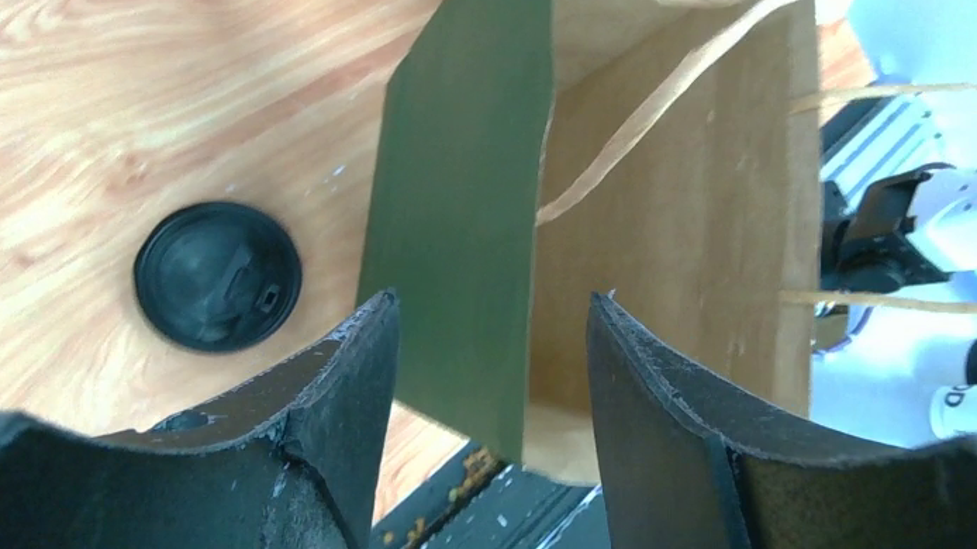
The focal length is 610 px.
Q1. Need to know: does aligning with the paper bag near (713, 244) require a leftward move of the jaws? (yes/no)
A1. No

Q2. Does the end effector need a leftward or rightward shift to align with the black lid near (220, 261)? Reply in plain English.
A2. Compared with the jaws, the black lid near (220, 261) is off to the left.

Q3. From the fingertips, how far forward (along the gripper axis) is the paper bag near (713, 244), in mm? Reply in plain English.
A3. The gripper's remaining advance to be level with the paper bag near (713, 244) is 81 mm.

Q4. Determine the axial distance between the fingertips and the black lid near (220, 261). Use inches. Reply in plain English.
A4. The axial distance from the jaws to the black lid near (220, 261) is 5.4 in.

